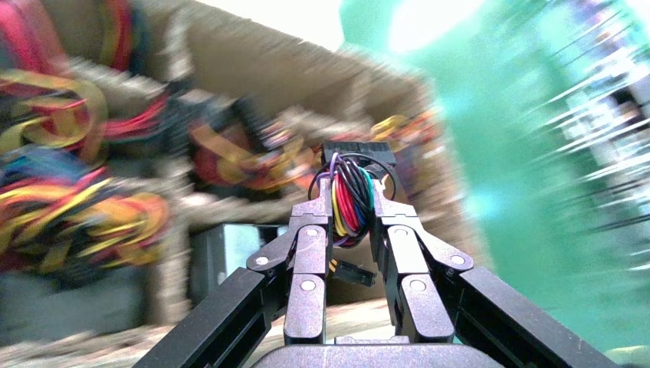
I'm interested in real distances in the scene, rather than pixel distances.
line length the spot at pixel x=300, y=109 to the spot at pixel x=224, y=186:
0.18 m
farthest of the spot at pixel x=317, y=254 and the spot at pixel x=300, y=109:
the spot at pixel x=300, y=109
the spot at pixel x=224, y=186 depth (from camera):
0.29 m
